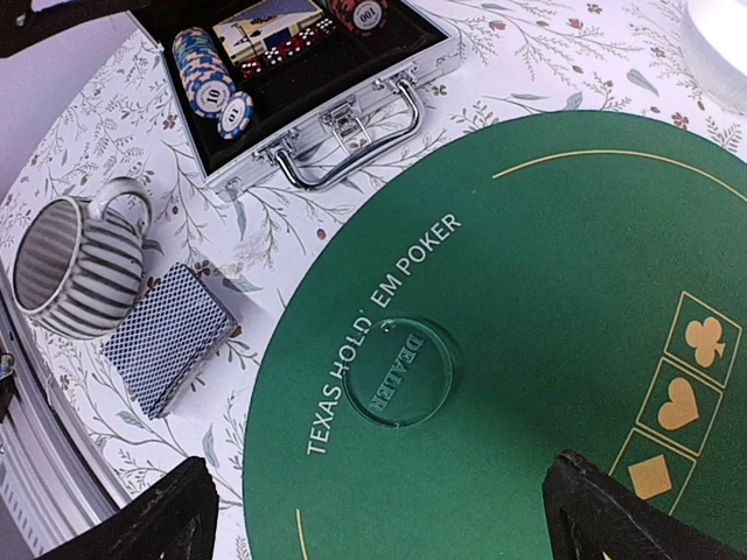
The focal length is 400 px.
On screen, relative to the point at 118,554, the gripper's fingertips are higher.
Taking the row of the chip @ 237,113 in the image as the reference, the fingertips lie below it.
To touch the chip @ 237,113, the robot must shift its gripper 0.11 m to the left, 0.08 m up and 0.24 m forward.
